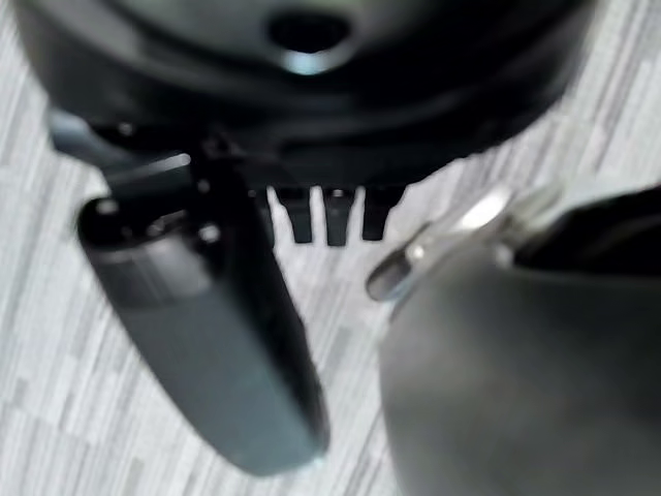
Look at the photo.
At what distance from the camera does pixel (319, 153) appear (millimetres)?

60 mm

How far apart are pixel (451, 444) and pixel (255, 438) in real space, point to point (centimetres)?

8.4 cm

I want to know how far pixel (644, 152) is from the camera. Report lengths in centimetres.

52.7 cm

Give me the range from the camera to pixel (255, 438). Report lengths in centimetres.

8.8 cm

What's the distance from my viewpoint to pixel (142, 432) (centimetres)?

65.4 cm

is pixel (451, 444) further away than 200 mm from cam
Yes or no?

no

